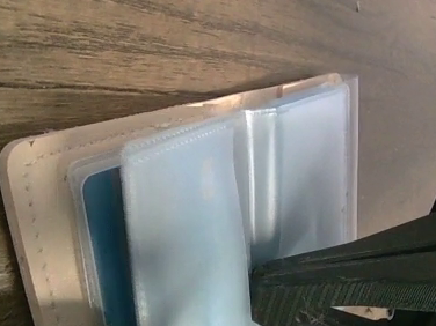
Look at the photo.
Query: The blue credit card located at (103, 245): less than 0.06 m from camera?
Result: No
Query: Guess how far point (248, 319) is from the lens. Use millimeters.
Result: Approximately 135 mm
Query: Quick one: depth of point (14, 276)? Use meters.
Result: Approximately 0.082 m
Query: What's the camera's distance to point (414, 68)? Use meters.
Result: Approximately 0.356 m
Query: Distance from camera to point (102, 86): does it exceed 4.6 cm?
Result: Yes
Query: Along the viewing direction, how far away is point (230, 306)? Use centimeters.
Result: Approximately 12.3 cm
